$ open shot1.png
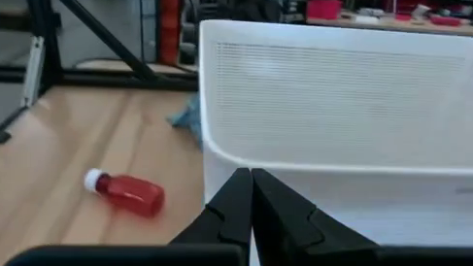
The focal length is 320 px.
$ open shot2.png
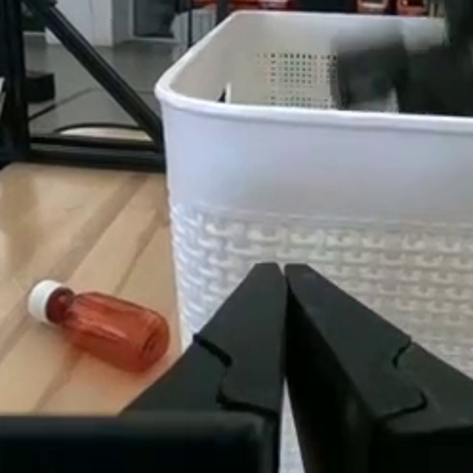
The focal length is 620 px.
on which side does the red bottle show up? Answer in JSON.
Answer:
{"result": "left"}
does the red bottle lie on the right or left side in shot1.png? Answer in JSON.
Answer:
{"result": "left"}
